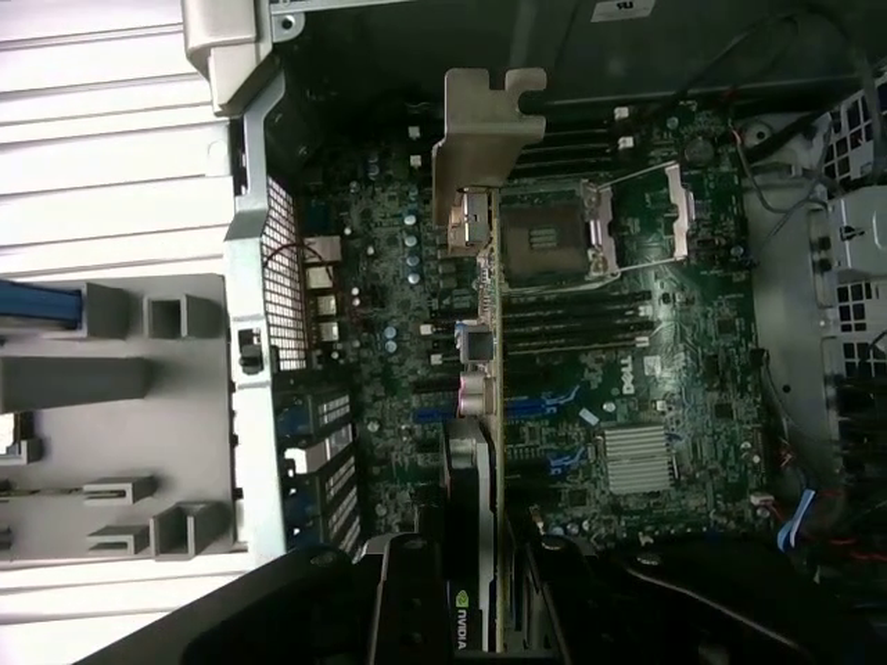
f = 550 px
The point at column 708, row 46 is 7.9 centimeters above the table.
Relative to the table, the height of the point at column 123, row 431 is 0.0 centimeters.
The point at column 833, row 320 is 0.0 centimeters above the table.
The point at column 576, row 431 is 1.6 centimeters above the table.
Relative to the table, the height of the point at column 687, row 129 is 1.5 centimeters.
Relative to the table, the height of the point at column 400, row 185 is 1.8 centimeters.
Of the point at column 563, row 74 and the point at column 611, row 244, the point at column 563, row 74 is higher.
